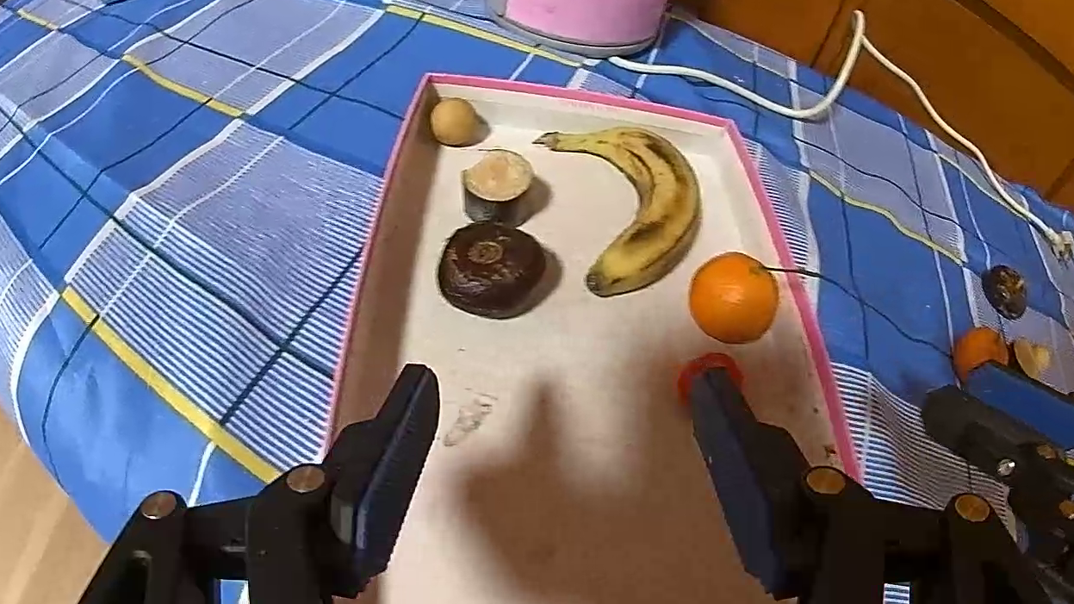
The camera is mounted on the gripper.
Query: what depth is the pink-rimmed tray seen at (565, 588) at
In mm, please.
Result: 148
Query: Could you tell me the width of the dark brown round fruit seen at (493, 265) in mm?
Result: 39
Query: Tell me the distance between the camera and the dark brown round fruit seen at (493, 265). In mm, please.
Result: 206
